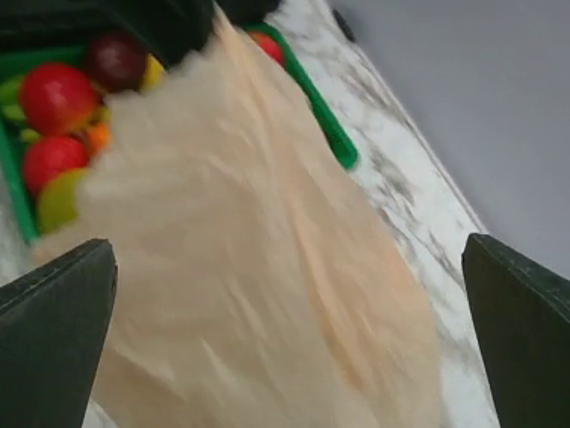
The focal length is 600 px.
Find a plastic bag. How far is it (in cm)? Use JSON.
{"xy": [269, 357], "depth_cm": 20.2}
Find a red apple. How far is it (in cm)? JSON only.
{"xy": [58, 96], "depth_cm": 58.0}
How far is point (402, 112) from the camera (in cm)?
87.1
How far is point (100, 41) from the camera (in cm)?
63.0
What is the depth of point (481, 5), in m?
0.721
